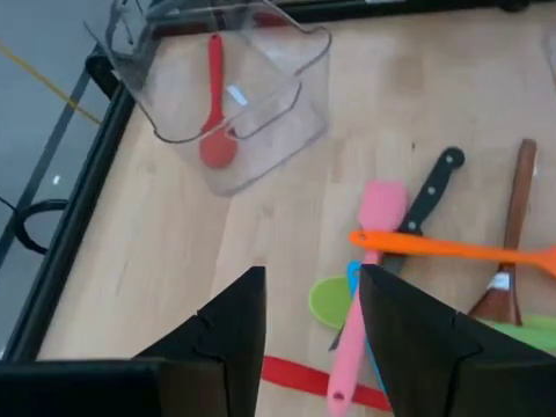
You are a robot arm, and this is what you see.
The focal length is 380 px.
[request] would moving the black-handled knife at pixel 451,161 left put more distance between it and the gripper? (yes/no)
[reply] no
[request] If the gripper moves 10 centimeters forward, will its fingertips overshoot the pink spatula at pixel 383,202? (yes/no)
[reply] no
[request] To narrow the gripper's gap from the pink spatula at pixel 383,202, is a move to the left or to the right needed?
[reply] right
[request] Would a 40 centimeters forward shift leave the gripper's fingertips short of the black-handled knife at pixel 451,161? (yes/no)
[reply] no
